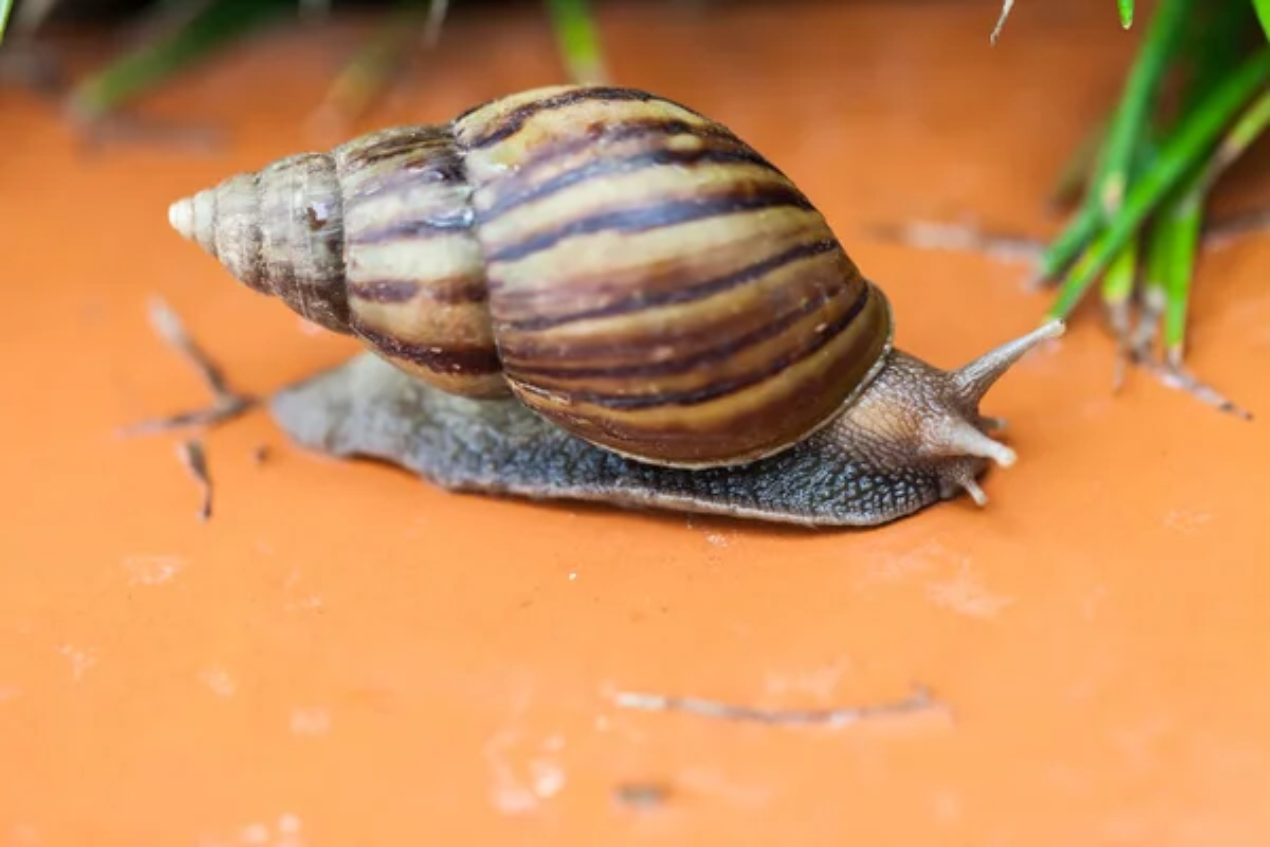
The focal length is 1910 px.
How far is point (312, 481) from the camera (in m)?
0.203
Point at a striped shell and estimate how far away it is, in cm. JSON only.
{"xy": [572, 272], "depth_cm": 17.6}
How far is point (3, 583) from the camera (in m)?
0.192
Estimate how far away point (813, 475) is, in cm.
18.8
